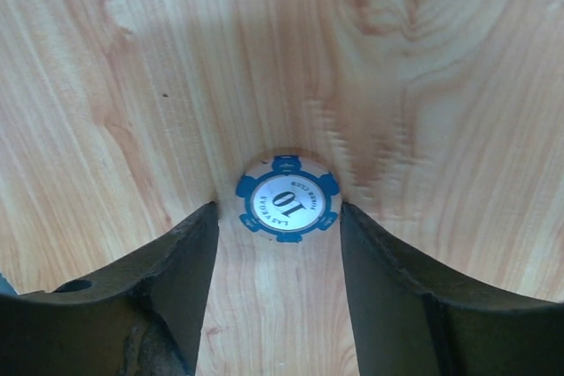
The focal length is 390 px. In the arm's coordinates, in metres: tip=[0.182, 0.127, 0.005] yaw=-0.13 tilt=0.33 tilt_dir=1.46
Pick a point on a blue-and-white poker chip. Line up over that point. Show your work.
Blue-and-white poker chip: pixel (288, 188)
Spot straight below the gripper: (276, 210)
Gap right in the image ≈ 0.004 m
Gap up in the image ≈ 0.013 m
Image right, in the arm's axes = (cos(yaw), sin(yaw)) = (cos(-0.13), sin(-0.13)) = (0.992, -0.130)
Image up, in the arm's axes = (-sin(yaw), cos(yaw)) = (0.130, 0.992)
Move = gap right × image right + gap up × image up = 0.004 × (0.992, -0.130) + 0.013 × (0.130, 0.992) = (0.006, 0.012) m
Goal = tip + move = (0.182, 0.127) + (0.006, 0.012) = (0.188, 0.139) m
Length of the move = √(0.006² + 0.012²) = 0.013 m
Lined up to begin with (within 0.02 m)? 0.013 < 0.02, so yes
